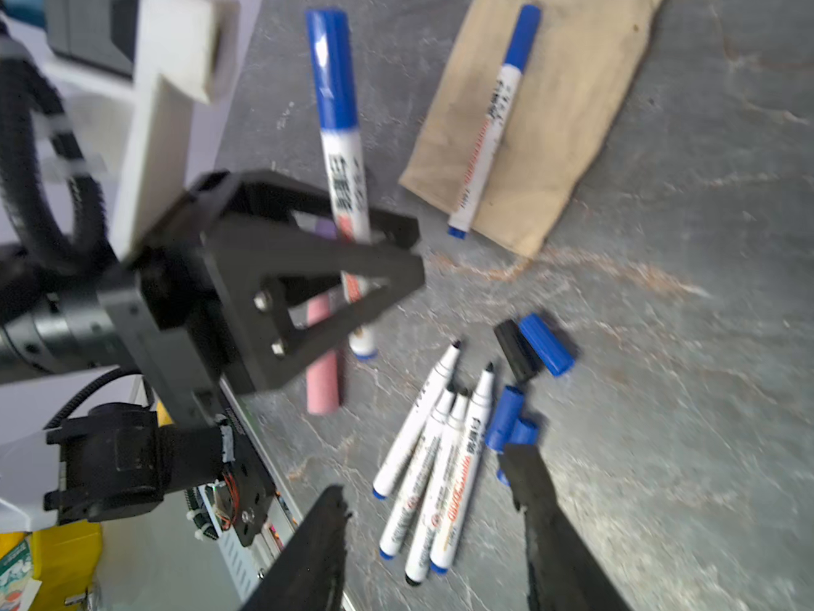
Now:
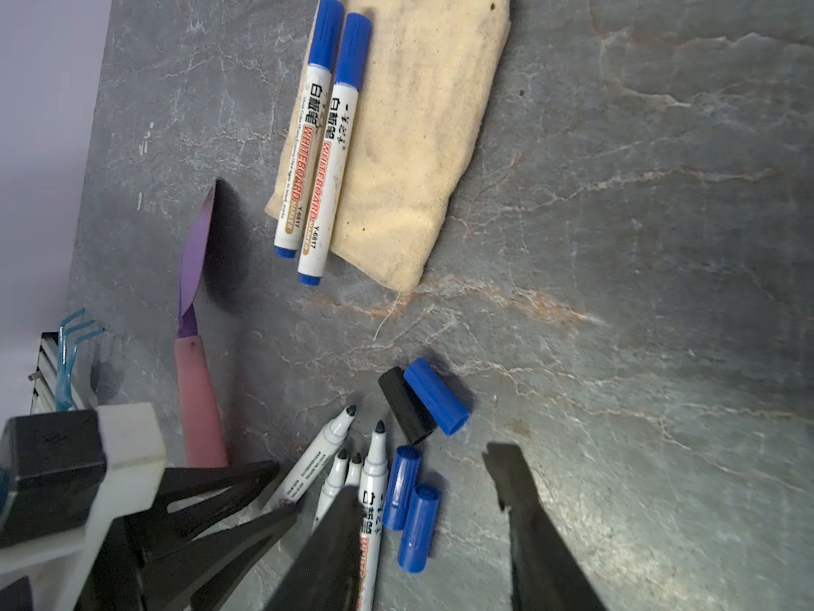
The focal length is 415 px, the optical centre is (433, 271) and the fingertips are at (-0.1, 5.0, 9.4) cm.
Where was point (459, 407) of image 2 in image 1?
[565, 356]
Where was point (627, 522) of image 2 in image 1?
[711, 459]
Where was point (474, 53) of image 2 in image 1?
[614, 66]
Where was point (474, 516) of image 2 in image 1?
[569, 448]
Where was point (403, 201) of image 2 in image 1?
[532, 183]
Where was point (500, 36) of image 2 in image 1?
[639, 52]
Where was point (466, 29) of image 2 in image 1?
[608, 45]
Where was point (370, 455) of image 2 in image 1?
[479, 389]
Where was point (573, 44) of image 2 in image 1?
[704, 63]
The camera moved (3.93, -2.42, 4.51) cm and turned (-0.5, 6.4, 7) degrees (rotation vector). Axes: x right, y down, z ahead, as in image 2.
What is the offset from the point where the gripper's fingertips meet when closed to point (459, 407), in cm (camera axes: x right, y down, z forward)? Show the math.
In image 1: (565, 356)
Lens distortion: small
With the camera's turn undone = (565, 356) rotated by (0.5, -6.4, -7) degrees = (524, 336)
Disparity in y = 336 - 407 = -71 px
Pixels from centre = 336 - 271 = 65 px
Depth = (focal length × move down - pixels from centre × move ahead) / disparity = (415 × (-2.42) - 65 × 4.51) / (-71) = (-1004.3 - 293.15) / (-71) = -1297.45 / (-71) = 18.3 cm
Right of the camera ≈ 1.1 cm
Down from the camera ≈ 5.6 cm
From the fingertips = (right, down, depth) - fingertips = (1.1, 5.6, 18.3) - (-0.1, 5.0, 9.4) = (1.2, 0.6, 8.9) cm
Between the fingers? no
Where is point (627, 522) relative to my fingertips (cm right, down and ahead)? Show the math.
In image 1: (711, 459)
Lens distortion: small
With the camera's turn undone = (711, 459) rotated by (0.5, -6.4, -7) degrees = (666, 412)
Disparity in y = 412 - 522 = -110 px
Pixels from centre = 412 - 271 = 141 px
Depth = (focal length × move down - pixels from centre × move ahead) / disparity = (415 × (-2.42) - 141 × 4.51) / (-110) = (-1004.3 - 635.91) / (-110) = -1640.21 / (-110) = 14.9 cm
Right of the camera ≈ 6.9 cm
Down from the camera ≈ 8.5 cm
From the fingertips = (right, down, depth) - fingertips = (6.9, 8.5, 14.9) - (-0.1, 5.0, 9.4) = (7.0, 3.5, 5.5) cm
Between the fingers? no
